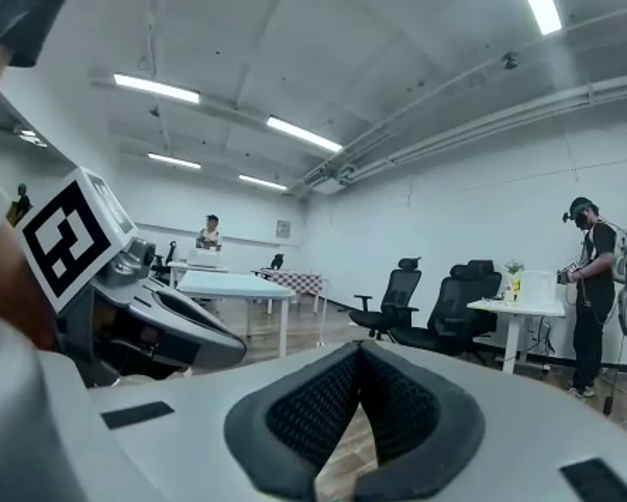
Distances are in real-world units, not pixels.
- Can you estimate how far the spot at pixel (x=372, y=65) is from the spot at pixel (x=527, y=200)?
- 2.73 meters
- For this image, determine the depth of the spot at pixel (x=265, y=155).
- 4.94 meters
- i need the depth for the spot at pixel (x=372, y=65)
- 2.28 meters
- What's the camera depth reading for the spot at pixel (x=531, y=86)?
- 1.29 meters
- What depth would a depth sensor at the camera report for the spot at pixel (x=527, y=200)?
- 1.60 meters
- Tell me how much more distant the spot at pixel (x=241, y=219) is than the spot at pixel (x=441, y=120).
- 3.45 meters
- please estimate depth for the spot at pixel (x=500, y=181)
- 1.90 meters
